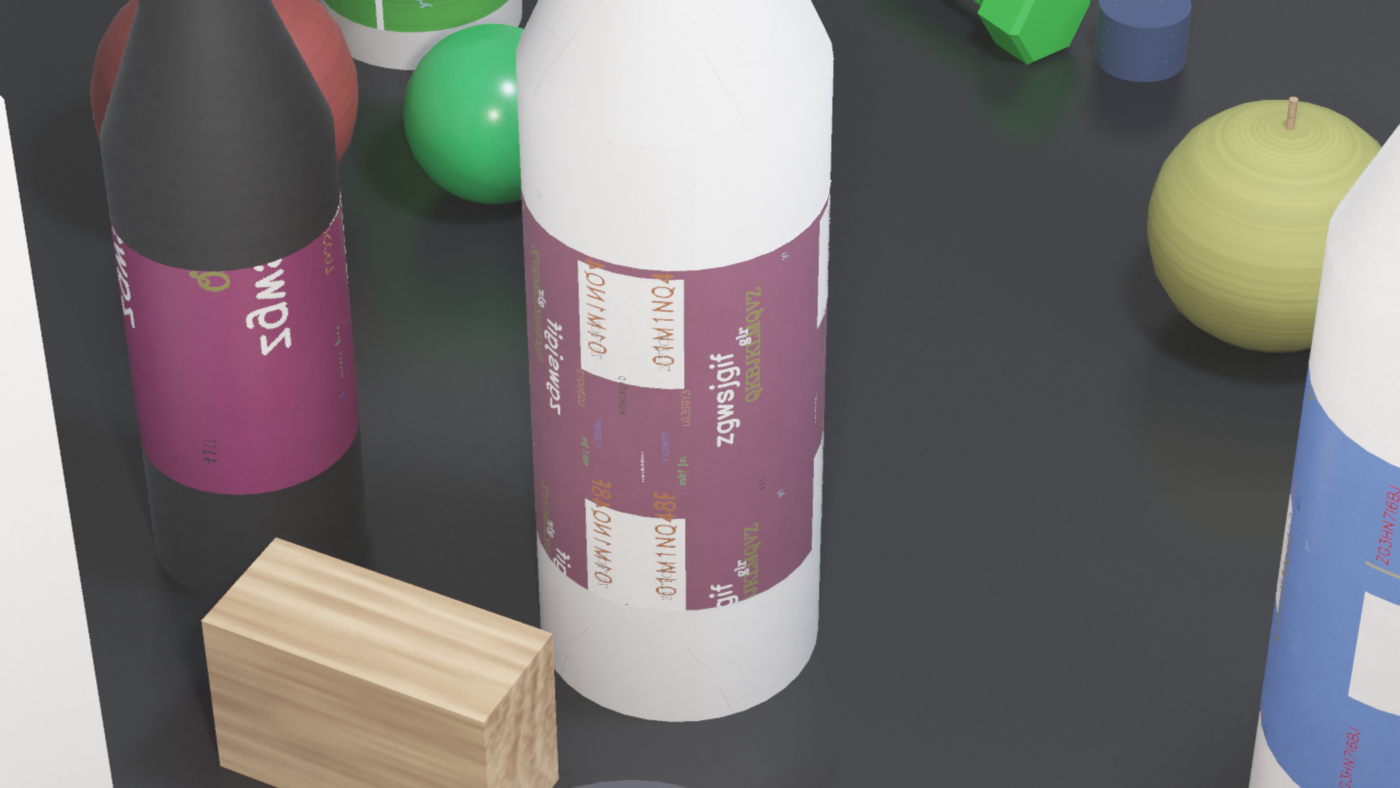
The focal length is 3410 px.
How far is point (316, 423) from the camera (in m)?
0.91
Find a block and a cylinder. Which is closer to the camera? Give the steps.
Block: at (374, 682), depth ≈ 84.1 cm
Cylinder: at (1142, 38), depth ≈ 112.6 cm
Comparison: 84.1 < 112.6
Closer: block
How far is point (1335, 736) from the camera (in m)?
0.81
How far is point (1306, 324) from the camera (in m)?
0.99
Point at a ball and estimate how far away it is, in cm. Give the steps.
Location: (468, 114)
Edges: (461, 198), (463, 29)
Span in the image = √((463 - 461)² + (198 - 29)²) = 169 px
Physical span ≈ 5.2 cm
Distance from the camera = focal length × physical span / span in the image = 3410 × 5.2 / 169 = 104.9 cm
